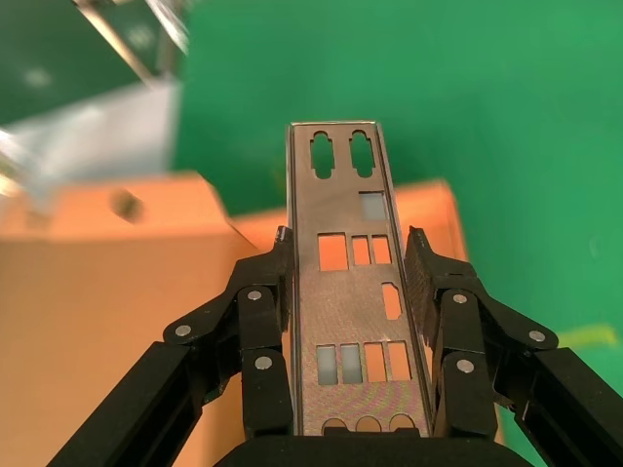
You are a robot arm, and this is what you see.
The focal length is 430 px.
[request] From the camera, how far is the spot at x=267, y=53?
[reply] 54.1 centimeters
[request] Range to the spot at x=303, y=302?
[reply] 15.4 centimeters
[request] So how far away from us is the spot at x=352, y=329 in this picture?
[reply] 14.8 centimeters
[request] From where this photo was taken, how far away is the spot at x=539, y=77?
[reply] 40.0 centimeters
